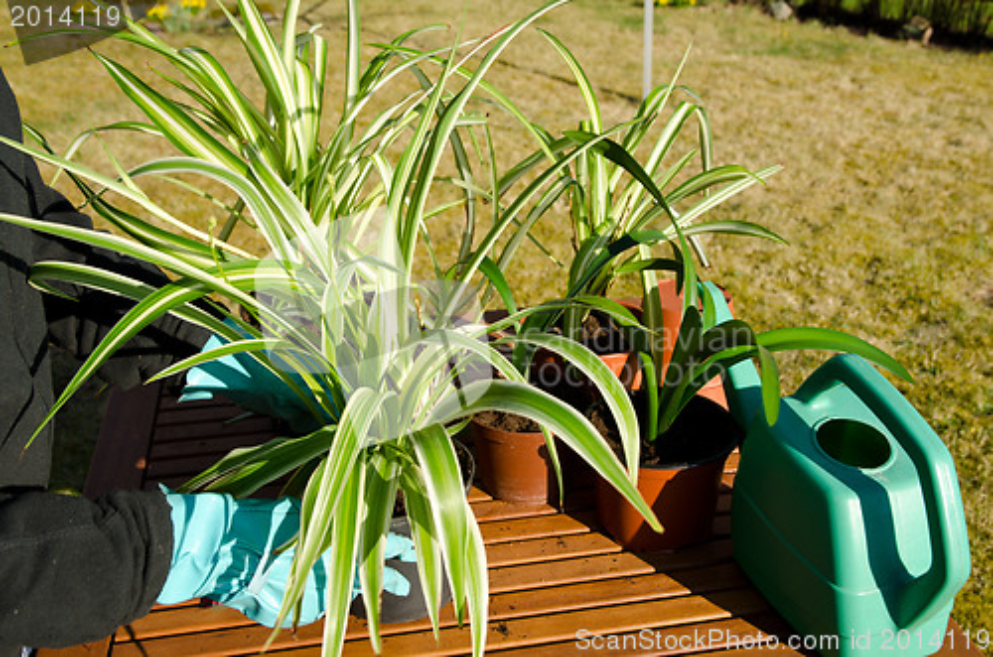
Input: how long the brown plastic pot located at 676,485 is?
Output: It comes to about 14.5 cm.
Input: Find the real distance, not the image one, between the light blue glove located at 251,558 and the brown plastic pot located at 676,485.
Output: Looks like 34.9 cm.
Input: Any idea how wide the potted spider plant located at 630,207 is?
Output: Around 34.6 cm, I'd say.
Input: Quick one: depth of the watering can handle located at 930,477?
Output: I'd say 82.7 cm.
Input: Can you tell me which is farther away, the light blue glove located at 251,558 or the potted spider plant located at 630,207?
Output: The potted spider plant is more distant.
